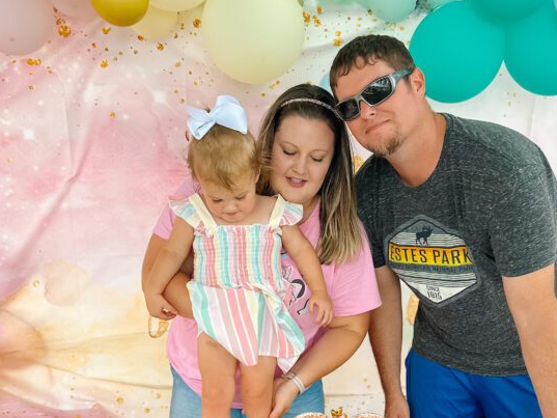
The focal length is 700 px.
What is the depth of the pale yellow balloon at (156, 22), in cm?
246.5
